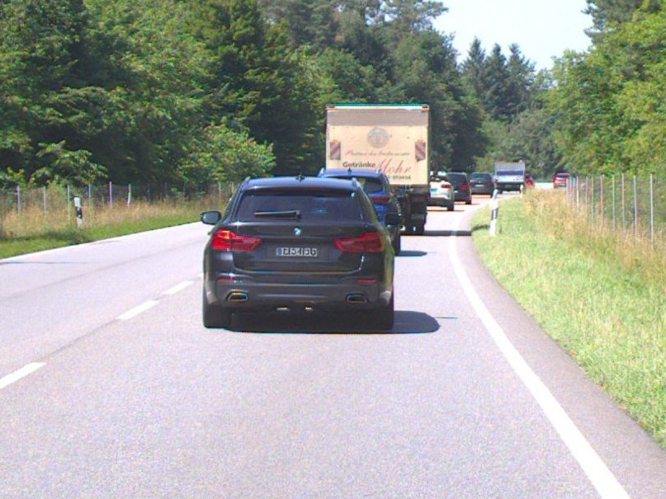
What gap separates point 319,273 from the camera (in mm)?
25891

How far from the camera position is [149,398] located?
1880 centimetres

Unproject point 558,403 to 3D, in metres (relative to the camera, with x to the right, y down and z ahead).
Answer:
(1.50, 1.02, 18.75)

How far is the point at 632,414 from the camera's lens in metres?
17.9

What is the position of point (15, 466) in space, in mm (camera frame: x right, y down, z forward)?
(-1624, 1100, 14502)

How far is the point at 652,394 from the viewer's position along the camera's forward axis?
18492 millimetres

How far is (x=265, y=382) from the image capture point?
20.4 metres

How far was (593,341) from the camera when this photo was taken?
80.1ft

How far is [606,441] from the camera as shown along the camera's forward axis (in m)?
16.1

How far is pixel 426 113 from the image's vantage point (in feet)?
226

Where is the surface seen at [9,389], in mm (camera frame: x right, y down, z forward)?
(-2203, 951, 19348)

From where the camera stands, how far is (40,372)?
2102cm
